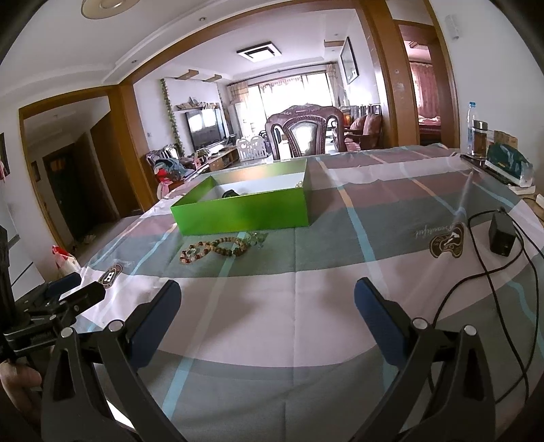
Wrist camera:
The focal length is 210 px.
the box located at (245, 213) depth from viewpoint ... 0.37 m
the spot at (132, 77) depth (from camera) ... 2.17 m
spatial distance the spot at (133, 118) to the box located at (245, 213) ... 3.49 m
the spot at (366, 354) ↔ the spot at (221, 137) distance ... 5.79 m
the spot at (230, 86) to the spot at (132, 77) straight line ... 3.70 m
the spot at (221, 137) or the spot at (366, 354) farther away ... the spot at (221, 137)
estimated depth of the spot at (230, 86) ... 5.26 m
